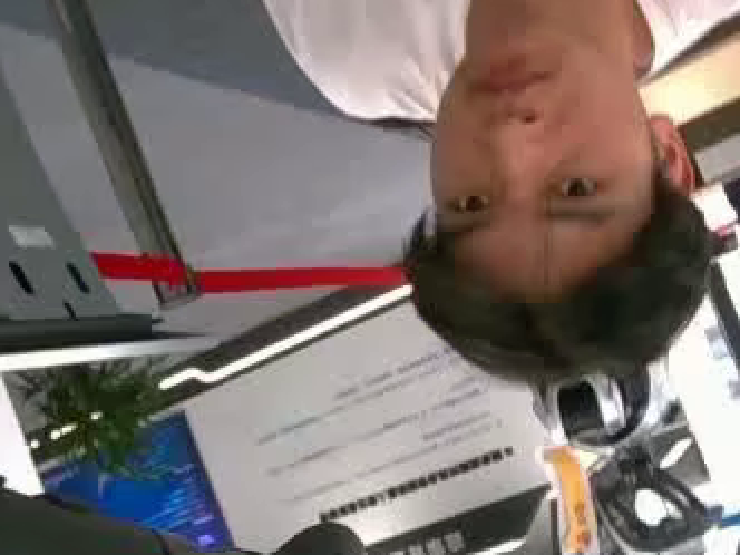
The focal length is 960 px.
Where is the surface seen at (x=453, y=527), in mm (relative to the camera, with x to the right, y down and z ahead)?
(559, 1652, 6228)

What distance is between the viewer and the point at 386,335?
21.226 feet

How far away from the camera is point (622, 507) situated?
176.8 cm

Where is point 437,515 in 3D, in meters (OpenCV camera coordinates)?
(0.459, 1.587, 6.278)

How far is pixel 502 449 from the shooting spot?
6.154m

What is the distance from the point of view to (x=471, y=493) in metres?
6.209

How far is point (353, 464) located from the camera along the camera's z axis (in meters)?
6.495

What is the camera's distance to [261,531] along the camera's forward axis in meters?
6.703

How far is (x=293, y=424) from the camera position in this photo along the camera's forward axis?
6.664m

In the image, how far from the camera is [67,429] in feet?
12.797

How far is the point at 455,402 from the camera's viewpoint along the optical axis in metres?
6.274
